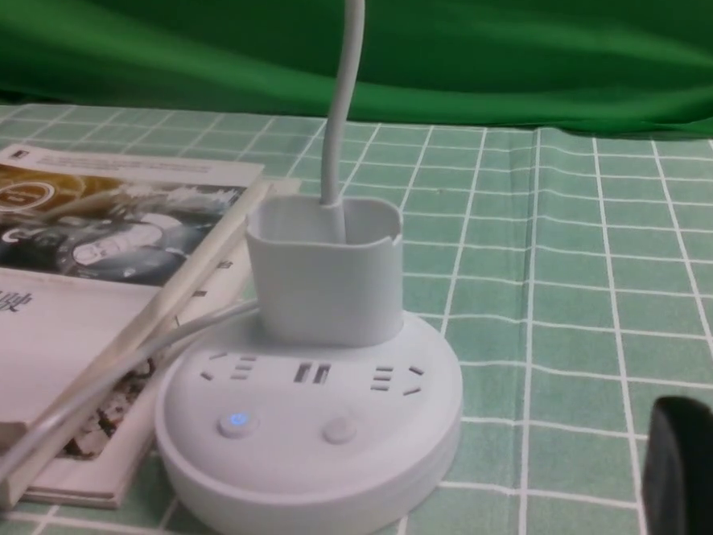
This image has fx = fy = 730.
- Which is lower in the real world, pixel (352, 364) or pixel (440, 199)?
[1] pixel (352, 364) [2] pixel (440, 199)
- 2
